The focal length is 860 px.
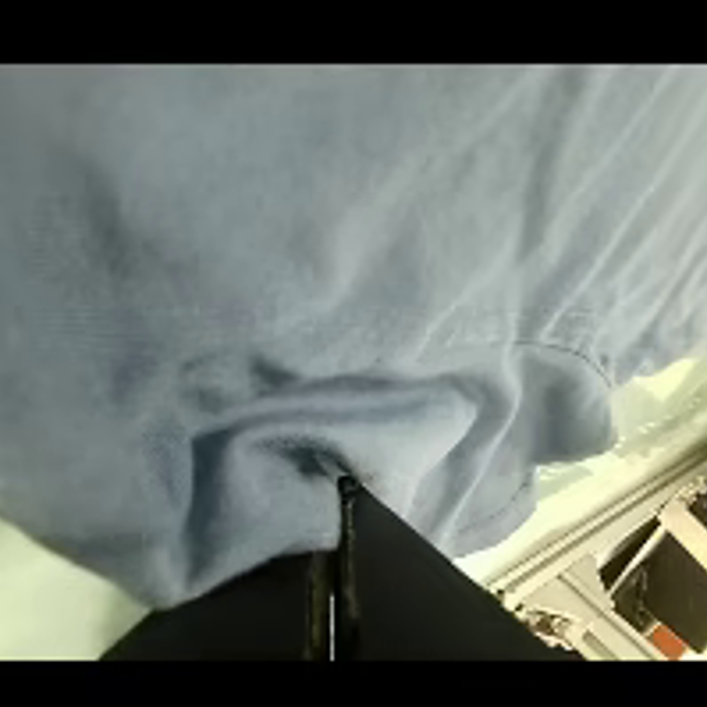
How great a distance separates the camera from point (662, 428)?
0.465m

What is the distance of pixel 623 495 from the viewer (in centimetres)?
51.3

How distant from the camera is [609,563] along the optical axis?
608 millimetres

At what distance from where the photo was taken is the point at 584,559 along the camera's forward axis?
499 millimetres

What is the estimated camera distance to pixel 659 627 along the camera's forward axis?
25.61 inches

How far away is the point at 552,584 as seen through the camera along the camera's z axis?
0.476 meters
